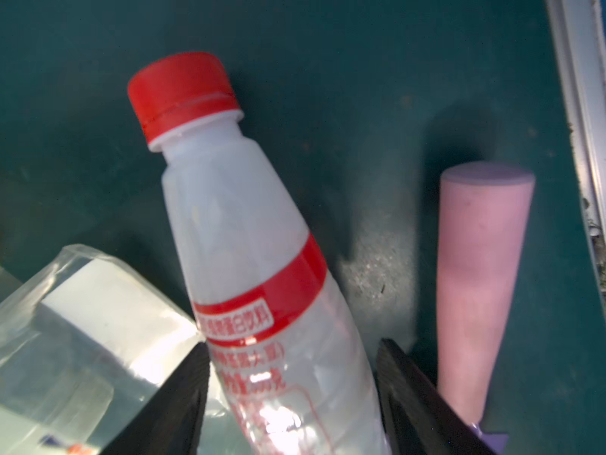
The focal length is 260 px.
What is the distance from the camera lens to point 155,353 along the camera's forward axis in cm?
13.3

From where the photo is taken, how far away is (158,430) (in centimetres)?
6.4

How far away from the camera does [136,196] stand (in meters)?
0.107

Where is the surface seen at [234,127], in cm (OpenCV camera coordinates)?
(-2.1, -2.8, 7.3)

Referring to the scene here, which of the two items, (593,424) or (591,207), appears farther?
(593,424)

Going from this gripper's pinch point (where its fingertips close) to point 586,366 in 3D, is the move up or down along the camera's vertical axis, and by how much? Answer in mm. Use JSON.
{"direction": "down", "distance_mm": 21}

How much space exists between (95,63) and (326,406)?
0.438ft

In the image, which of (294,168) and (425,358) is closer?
(294,168)

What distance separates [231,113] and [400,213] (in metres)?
0.076

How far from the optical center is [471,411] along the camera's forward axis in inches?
4.53

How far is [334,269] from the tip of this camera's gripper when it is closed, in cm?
4.1

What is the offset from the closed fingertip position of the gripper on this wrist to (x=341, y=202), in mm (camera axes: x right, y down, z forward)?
(23, -54, 10)

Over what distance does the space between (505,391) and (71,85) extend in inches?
9.75

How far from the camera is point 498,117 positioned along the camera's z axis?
9.3cm

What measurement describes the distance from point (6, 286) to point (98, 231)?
68mm

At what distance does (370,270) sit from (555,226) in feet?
0.245

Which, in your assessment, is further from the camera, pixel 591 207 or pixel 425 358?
pixel 425 358

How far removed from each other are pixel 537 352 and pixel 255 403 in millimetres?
147

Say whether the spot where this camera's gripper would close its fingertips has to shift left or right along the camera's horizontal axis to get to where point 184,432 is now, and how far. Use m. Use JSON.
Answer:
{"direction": "left", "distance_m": 0.029}

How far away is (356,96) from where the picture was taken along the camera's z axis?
9.0 centimetres

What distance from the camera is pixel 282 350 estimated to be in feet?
0.236

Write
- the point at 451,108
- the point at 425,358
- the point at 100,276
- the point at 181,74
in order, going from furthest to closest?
the point at 425,358 → the point at 100,276 → the point at 451,108 → the point at 181,74

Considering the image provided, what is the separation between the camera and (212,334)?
0.073 meters

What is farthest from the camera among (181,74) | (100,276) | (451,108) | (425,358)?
(425,358)

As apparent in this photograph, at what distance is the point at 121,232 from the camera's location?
11.4 cm

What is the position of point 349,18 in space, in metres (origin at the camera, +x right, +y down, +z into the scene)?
(0.015, -0.064, 0.080)

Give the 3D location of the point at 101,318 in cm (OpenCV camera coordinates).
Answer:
(-9.6, 4.0, 11.9)
